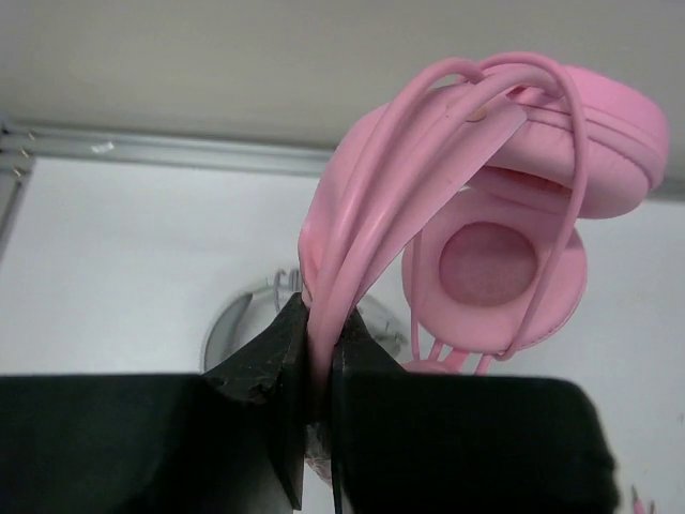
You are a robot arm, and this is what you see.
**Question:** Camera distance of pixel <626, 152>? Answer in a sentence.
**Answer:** Relative to the camera, pixel <626, 152> sits at a depth of 161 mm.

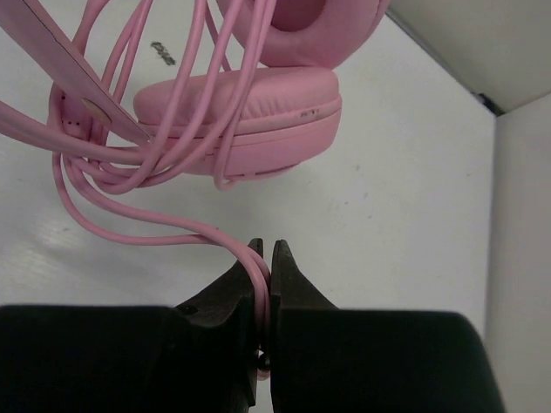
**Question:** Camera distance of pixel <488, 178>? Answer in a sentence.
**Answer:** Relative to the camera, pixel <488, 178> sits at a depth of 596 mm.

